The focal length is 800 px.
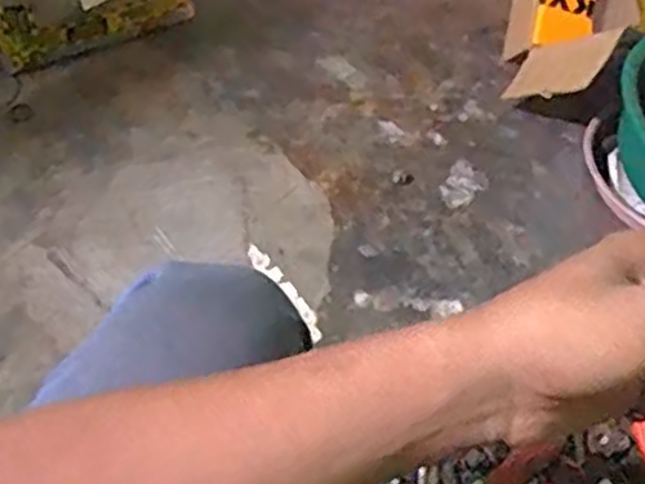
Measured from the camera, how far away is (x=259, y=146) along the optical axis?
116.1 cm

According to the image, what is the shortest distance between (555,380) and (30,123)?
1.05 m

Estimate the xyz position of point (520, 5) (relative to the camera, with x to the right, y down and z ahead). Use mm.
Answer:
(314, -377, 1260)

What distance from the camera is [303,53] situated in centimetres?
129.0

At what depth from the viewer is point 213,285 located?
397 millimetres

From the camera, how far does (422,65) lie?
128.2 centimetres

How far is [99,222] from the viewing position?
3.420 feet

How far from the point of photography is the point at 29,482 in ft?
1.02

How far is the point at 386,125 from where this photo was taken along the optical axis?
120.7 cm

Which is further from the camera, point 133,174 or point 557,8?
point 557,8

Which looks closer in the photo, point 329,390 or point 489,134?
point 329,390

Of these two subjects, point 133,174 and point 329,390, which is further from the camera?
point 133,174

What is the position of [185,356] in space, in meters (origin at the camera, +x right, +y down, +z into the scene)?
(-0.067, 0.055, 0.391)

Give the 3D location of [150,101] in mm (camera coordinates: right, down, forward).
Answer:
(-259, -213, 1181)

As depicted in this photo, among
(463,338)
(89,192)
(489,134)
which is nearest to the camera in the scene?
(463,338)

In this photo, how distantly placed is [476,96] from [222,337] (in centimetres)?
94.8

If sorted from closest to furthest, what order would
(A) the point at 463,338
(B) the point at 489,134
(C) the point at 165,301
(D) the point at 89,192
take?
1. (A) the point at 463,338
2. (C) the point at 165,301
3. (D) the point at 89,192
4. (B) the point at 489,134

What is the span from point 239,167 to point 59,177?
0.808 feet

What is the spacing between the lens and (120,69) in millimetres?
1197

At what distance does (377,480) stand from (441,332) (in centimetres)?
6.7

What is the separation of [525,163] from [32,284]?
70.9 centimetres

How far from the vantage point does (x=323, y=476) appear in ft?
1.04

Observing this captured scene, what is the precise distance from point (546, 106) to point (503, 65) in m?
0.10
